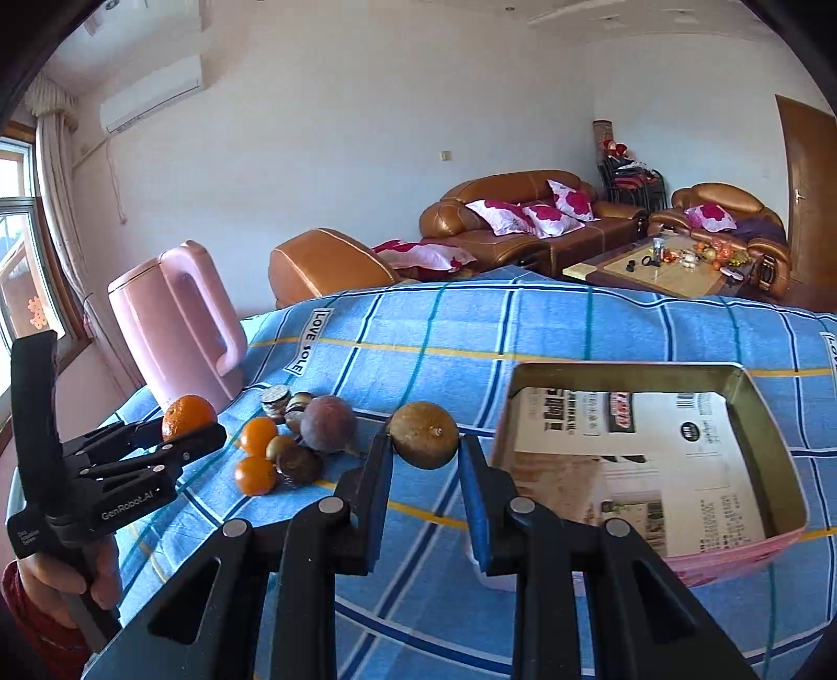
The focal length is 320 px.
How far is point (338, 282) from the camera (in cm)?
103.7
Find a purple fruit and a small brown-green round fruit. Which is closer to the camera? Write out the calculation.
Purple fruit: pixel (328, 424), depth: about 23.4 cm
Small brown-green round fruit: pixel (425, 435), depth: about 11.6 cm
Compare the depths: 11.6 < 23.4
Answer: small brown-green round fruit
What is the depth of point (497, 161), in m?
2.52
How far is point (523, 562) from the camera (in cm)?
6.2
